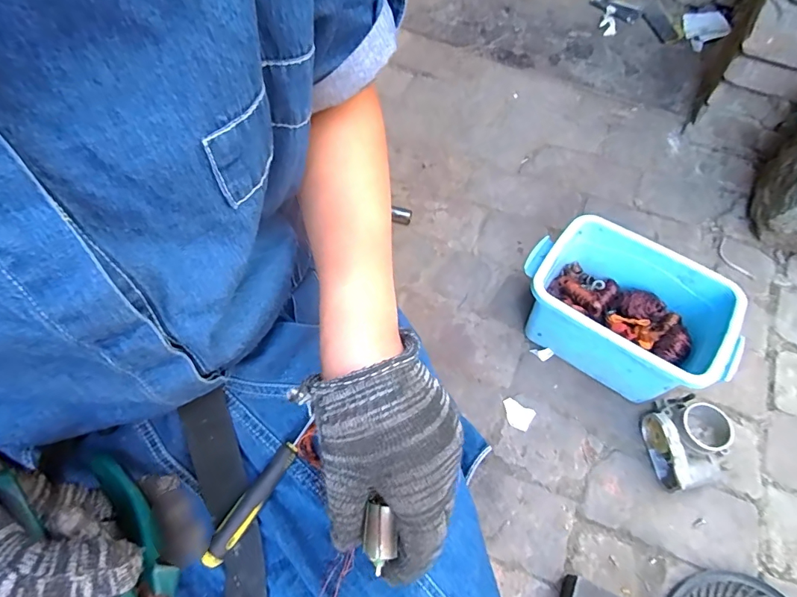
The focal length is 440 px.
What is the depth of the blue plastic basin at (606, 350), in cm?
68.9
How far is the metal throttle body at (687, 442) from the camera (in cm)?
64.6
